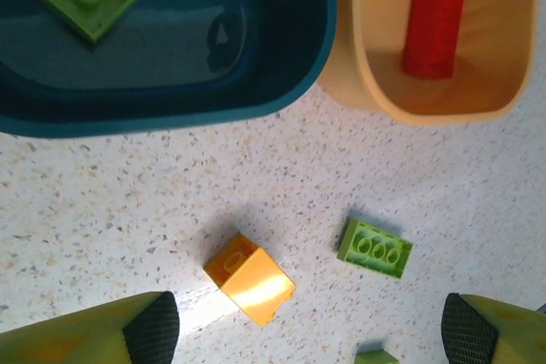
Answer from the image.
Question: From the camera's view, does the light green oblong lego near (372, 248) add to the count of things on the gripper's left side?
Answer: no

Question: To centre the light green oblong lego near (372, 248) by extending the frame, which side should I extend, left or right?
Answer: right

